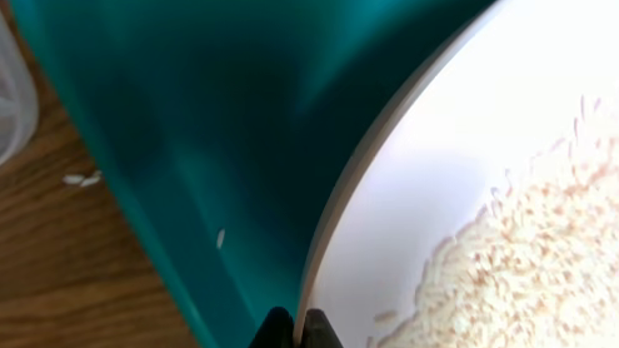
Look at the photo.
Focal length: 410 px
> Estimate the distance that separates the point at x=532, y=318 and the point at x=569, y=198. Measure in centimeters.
3.5
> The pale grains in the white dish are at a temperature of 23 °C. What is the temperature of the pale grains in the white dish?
The pale grains are at 23 °C.
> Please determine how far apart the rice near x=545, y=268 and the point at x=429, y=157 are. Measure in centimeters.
4.8
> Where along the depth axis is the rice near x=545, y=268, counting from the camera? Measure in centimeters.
11.3
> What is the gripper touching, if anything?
The rim of the white dish
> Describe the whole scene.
A white, round-edged dish with many small pale grains in it fills the right side of the view, above a teal tray-like object. Brown wood shows at the left, with part of a clear plastic item at the edge. Dark gripper tips are visible at the bottom.
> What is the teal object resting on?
A brown wooden surface
